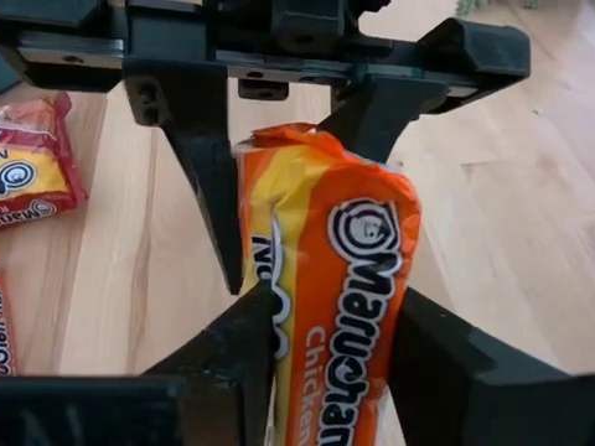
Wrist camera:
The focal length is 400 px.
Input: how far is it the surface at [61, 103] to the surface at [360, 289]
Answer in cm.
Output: about 32.5 centimetres
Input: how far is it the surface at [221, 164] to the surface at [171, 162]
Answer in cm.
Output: about 19.4 centimetres
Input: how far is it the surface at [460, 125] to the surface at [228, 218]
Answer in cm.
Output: about 26.9 centimetres
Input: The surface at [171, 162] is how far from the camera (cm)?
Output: about 30.6 centimetres
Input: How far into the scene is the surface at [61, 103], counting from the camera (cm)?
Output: about 31.2 centimetres
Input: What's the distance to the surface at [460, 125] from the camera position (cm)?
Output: about 33.6 centimetres
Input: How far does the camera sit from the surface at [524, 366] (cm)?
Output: about 6.2 centimetres
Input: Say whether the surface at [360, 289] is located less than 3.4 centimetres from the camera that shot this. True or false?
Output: false
